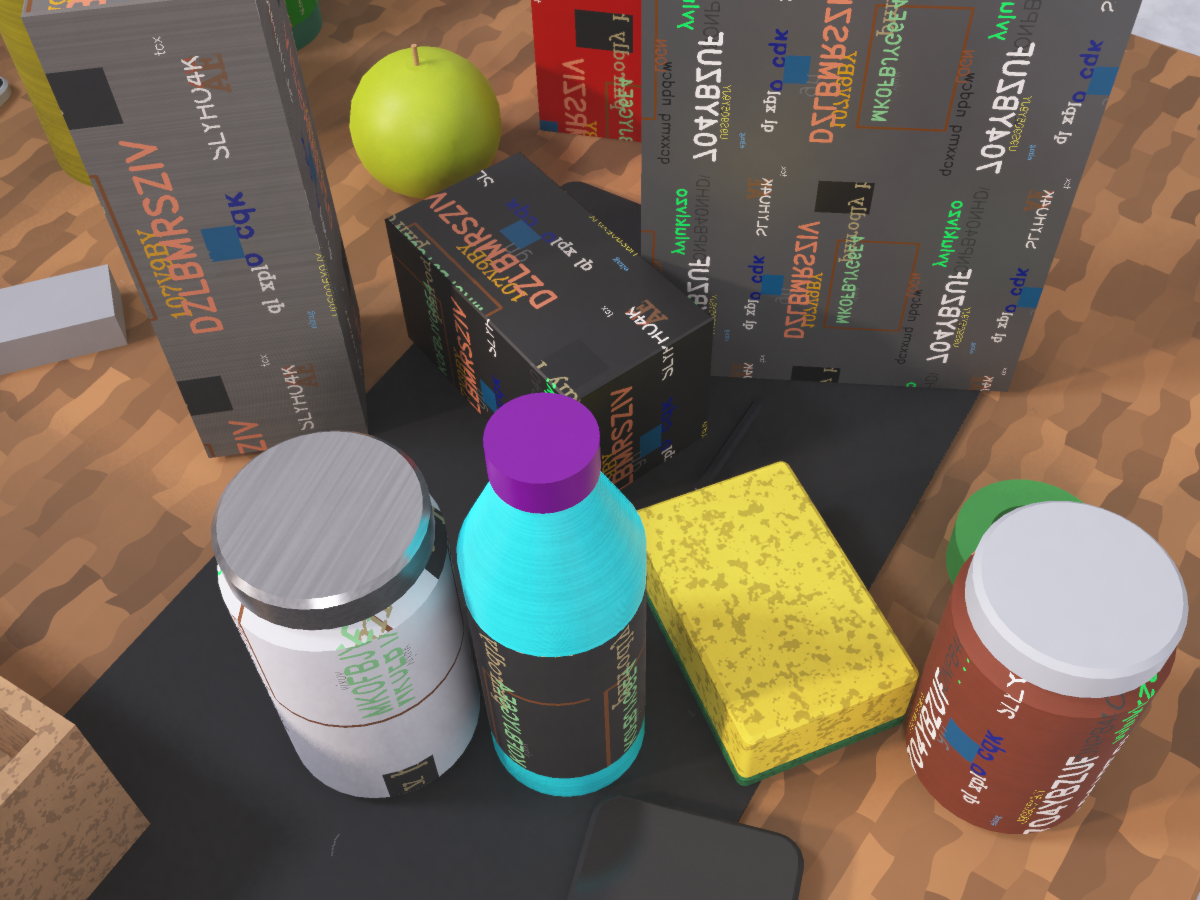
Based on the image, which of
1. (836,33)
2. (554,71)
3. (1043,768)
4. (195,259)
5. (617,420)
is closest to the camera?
(1043,768)

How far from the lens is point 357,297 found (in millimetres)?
599

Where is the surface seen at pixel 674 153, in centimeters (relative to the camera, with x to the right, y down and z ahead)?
(2.7, -10.7, 46.7)

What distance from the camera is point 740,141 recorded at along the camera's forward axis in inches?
18.10

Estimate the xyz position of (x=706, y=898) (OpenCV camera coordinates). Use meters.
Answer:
(0.034, 0.143, 0.412)

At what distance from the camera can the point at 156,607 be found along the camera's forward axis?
0.497m

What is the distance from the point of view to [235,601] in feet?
1.205

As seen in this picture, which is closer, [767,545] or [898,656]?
[898,656]

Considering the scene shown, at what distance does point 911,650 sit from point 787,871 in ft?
0.337

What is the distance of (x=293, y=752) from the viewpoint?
456 mm

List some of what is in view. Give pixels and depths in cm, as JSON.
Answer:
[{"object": "sponge", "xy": [771, 623], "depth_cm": 44.3}, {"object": "bottle", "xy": [556, 599], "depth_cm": 35.0}]

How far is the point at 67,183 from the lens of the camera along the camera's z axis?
0.654 meters

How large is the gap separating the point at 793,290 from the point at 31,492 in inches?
12.70

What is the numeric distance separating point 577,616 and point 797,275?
21.0 cm

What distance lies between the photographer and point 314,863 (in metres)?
0.431

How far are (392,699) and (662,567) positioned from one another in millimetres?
114

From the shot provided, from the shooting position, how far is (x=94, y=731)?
0.463 metres

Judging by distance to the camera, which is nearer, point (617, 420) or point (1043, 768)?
point (1043, 768)
